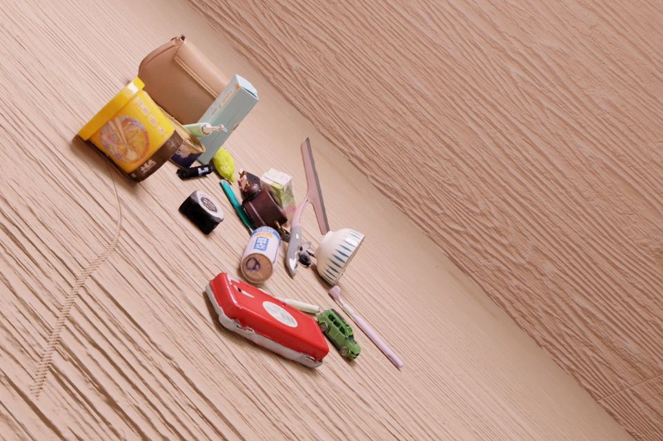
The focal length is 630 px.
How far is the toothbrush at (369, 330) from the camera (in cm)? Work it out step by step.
Edge pixels: (331, 287), (400, 369)
Physical size parallel to the image plane ≈ 19.8 cm
Apparent size = √((400 − 331)² + (369 − 287)²) = 107 px
Distance from the camera = focal length × physical size ÷ apparent size = 630 × 19.8 ÷ 107 = 116.6 cm
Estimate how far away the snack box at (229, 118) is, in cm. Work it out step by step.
Edge pixels: (255, 88), (197, 160)
Physical size parallel to the image plane ≈ 18.1 cm
Apparent size = √((255 − 197)² + (160 − 88)²) = 92 px
Distance from the camera = focal length × physical size ÷ apparent size = 630 × 18.1 ÷ 92 = 123.9 cm
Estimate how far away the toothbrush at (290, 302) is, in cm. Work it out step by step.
Edge pixels: (259, 290), (320, 307)
Physical size parallel to the image plane ≈ 9.7 cm
Apparent size = √((320 − 259)² + (307 − 290)²) = 63 px
Distance from the camera = focal length × physical size ÷ apparent size = 630 × 9.7 ÷ 63 = 97.0 cm
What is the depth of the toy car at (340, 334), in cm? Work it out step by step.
Edge pixels: (319, 312), (356, 357)
Physical size parallel to the image plane ≈ 9.4 cm
Apparent size = √((356 − 319)² + (357 − 312)²) = 58 px
Distance from the camera = focal length × physical size ÷ apparent size = 630 × 9.4 ÷ 58 = 102.1 cm
